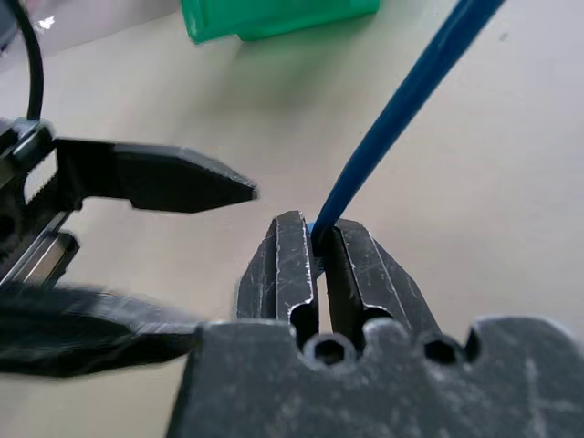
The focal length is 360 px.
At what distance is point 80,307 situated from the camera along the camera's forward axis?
8.1cm

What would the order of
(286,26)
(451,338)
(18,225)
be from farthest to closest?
(286,26), (18,225), (451,338)

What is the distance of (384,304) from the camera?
0.210 ft

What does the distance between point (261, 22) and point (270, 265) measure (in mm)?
196

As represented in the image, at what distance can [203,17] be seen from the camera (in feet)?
0.736

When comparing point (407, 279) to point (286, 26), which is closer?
point (407, 279)

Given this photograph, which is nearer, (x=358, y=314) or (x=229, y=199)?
(x=358, y=314)

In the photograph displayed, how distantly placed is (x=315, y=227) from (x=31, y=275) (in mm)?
99

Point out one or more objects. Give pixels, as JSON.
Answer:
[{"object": "cable", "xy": [411, 99]}]

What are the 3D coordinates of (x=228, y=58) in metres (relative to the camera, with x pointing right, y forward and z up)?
(-0.042, 0.257, 0.114)

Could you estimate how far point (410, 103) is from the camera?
6.4 cm

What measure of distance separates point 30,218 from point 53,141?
0.030m

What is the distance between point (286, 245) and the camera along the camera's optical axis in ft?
0.256

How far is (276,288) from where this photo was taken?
0.218 ft

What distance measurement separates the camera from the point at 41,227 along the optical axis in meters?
0.131

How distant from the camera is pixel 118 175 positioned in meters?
0.139

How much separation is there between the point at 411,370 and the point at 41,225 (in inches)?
5.39

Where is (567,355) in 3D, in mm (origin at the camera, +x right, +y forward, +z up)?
(37, 48, -18)
